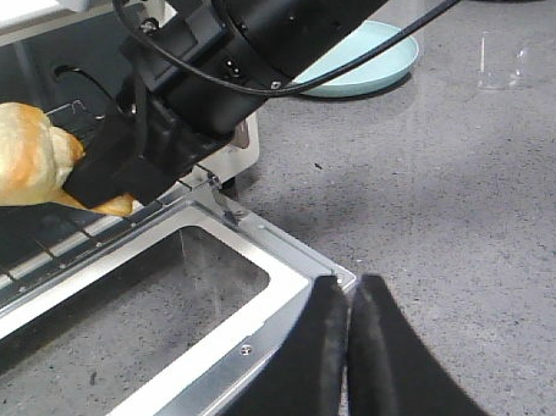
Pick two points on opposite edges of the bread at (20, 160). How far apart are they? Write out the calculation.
Real span ≈ 5.3 cm
Endpoints: (20, 104), (20, 204)
Span in pixels = 204 - 104 = 100 px
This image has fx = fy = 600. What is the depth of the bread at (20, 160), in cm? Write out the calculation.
Distance from the camera = focal length * real span / span in pixels = 600 * 5.3 / 100 = 31.8 cm
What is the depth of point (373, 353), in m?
0.08
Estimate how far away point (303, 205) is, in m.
0.50
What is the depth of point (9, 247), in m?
0.41
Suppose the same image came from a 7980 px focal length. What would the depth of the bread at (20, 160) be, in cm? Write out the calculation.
Distance from the camera = focal length * real span / span in pixels = 7980 * 5.3 / 100 = 422.9 cm
